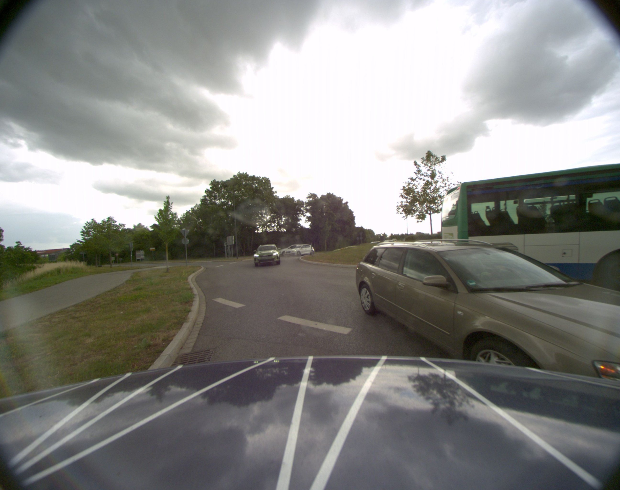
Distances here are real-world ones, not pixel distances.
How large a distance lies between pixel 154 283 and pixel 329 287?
9090 mm

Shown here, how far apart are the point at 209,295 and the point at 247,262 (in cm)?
1420

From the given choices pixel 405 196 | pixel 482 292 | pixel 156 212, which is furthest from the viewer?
pixel 405 196

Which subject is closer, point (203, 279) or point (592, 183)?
point (592, 183)

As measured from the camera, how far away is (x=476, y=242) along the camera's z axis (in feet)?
19.1

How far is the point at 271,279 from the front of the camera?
34.0ft

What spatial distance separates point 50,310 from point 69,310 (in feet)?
2.58

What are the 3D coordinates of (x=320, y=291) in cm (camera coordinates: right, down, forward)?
(31, 146, 718)

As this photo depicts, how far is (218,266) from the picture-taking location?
19305 millimetres

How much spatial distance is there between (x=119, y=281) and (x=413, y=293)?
50.8 ft

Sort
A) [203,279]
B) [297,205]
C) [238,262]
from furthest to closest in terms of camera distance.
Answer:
1. [297,205]
2. [238,262]
3. [203,279]

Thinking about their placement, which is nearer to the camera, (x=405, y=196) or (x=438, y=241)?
(x=438, y=241)

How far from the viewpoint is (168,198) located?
15.3 metres

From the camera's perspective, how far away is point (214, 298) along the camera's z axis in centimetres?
718

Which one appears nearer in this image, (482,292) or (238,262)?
(482,292)

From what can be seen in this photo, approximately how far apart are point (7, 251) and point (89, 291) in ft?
73.7

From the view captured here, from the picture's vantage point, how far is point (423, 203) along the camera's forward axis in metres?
18.1

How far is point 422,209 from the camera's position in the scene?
2136cm

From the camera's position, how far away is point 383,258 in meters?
4.07

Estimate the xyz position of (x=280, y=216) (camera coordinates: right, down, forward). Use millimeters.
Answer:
(-7698, -7545, 53964)

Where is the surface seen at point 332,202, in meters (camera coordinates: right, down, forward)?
(5.31, -11.07, 53.98)

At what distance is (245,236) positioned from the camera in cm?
4057

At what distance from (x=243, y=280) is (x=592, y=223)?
11.4 m
